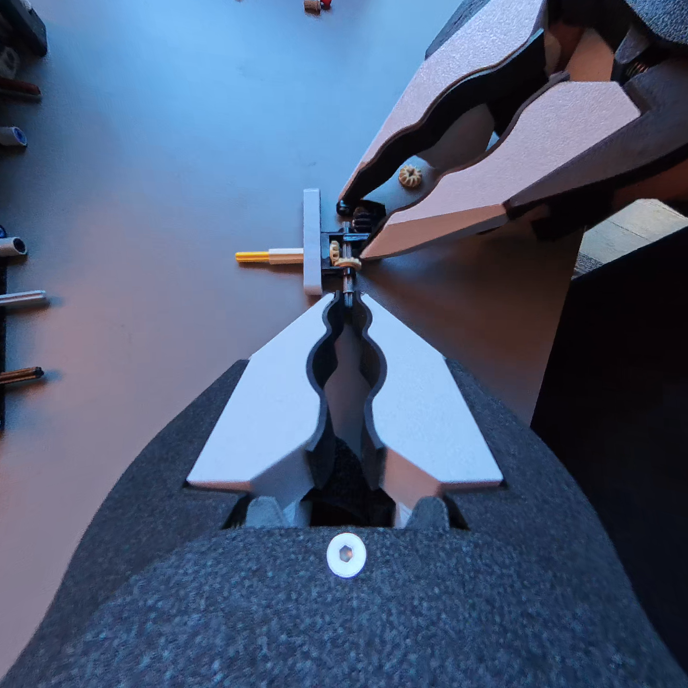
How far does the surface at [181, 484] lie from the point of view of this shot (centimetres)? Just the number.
6.5
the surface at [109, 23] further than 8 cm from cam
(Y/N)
Y
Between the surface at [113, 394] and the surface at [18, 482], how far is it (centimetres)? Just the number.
4.3
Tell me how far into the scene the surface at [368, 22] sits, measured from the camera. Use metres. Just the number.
0.190
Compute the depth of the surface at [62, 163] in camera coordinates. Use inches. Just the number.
6.0
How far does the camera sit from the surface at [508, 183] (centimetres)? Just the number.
10.6
